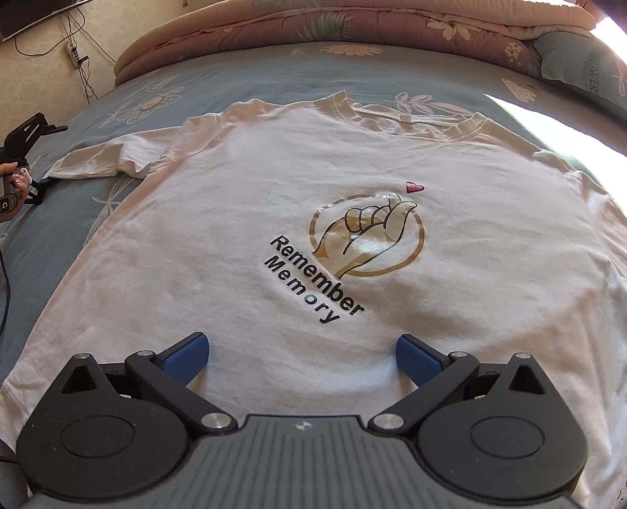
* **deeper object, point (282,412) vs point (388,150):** Point (388,150).
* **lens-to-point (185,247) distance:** 20.9 centimeters.
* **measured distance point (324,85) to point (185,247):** 34.6 centimeters.
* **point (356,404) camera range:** 12.7 centimeters.
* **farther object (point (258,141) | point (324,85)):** Point (324,85).
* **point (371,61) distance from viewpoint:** 46.5 centimeters.
